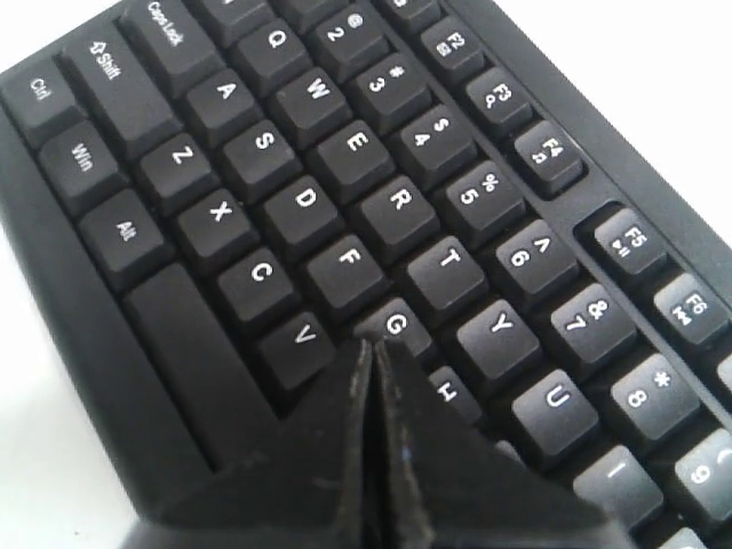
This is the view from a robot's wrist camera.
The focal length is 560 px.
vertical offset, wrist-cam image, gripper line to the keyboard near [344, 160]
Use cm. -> 4.6cm up
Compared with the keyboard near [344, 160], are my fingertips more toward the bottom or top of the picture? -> bottom
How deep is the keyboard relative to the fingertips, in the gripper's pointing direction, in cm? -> 3.9cm
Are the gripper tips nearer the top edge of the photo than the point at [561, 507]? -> yes
